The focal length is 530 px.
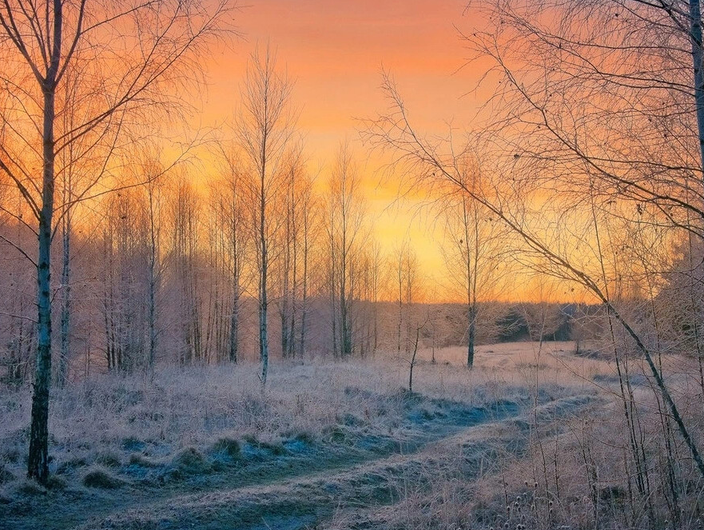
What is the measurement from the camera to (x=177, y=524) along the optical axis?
18.3 ft

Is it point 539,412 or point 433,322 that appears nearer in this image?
point 539,412

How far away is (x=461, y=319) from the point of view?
28827 mm

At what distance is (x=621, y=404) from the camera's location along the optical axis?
7.09 m

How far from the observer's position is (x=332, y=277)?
36331 mm

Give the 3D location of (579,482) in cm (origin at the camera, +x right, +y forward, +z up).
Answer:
(243, 565, -232)

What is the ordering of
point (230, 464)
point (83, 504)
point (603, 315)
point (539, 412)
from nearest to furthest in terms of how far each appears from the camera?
1. point (603, 315)
2. point (83, 504)
3. point (230, 464)
4. point (539, 412)

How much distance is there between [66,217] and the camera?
16965 millimetres

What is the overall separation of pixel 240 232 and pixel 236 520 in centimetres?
2145

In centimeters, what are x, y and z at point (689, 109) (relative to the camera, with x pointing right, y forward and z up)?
(278, 428, 128)

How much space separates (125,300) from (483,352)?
63.1ft

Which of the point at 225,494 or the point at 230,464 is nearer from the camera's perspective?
the point at 225,494

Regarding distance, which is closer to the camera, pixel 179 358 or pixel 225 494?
pixel 225 494

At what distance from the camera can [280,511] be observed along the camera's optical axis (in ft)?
20.3

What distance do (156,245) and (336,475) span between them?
2123 cm

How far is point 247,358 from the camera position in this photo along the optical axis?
3690 cm

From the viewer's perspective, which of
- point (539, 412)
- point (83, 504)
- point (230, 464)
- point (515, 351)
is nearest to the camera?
point (83, 504)

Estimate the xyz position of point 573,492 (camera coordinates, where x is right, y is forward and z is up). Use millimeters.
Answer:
(2235, 5354, -2289)

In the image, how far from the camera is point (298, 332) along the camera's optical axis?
40154 mm

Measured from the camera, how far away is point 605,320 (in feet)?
17.4

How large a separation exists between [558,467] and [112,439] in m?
6.38

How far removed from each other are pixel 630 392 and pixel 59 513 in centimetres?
581

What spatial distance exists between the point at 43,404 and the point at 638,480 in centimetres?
636
